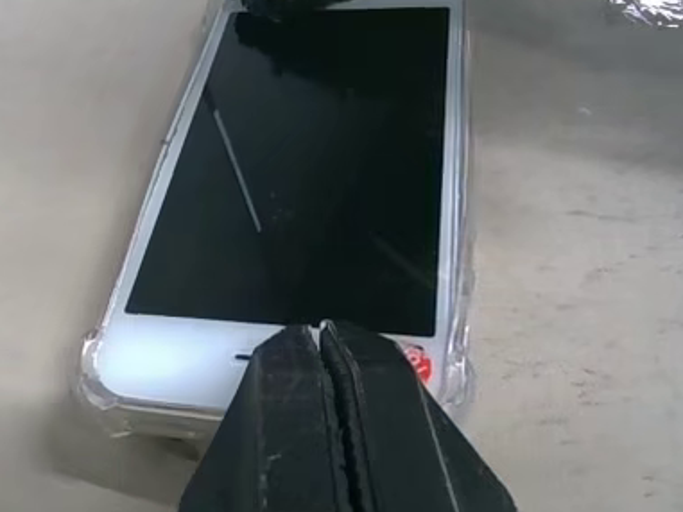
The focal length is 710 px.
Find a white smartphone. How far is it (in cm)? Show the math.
Position in the image: (296, 185)
Edges: (139, 211), (467, 206)
Apparent size = √((467 - 139)² + (211 - 206)²) = 328 px
Actual size ≈ 6.2 cm
Depth = focal length × actual size / apparent size = 710 × 6.2 / 328 = 13.4 cm
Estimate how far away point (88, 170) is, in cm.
14.6
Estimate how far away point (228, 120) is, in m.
0.148
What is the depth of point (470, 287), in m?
0.127
